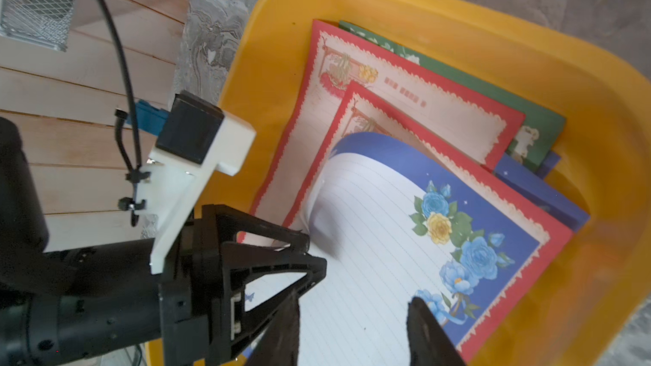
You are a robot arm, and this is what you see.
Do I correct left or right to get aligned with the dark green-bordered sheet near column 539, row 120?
right
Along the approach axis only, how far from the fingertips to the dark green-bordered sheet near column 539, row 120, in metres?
0.087 m
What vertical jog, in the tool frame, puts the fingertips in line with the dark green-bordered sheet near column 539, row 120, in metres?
0.031 m up
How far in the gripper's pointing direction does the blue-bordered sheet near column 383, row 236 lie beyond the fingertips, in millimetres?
98 mm
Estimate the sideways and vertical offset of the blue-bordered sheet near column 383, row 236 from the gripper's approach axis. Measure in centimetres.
1.8 cm to the right; 5.7 cm down
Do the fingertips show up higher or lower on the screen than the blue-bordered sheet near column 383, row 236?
lower
